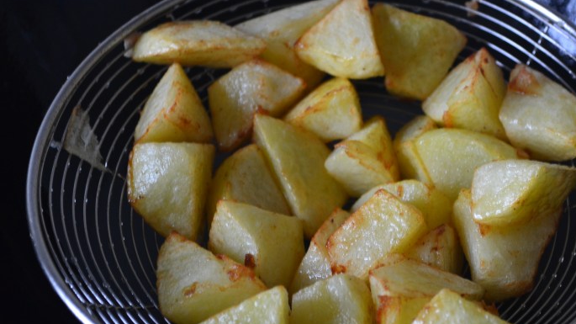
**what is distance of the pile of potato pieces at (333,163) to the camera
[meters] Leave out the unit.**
0.426

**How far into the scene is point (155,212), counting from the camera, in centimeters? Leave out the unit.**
42.4

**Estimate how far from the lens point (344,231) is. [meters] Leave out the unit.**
0.400

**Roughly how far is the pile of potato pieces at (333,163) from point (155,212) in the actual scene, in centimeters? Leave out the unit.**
6.9

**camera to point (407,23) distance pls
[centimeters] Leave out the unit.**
46.1

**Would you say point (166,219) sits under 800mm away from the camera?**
yes

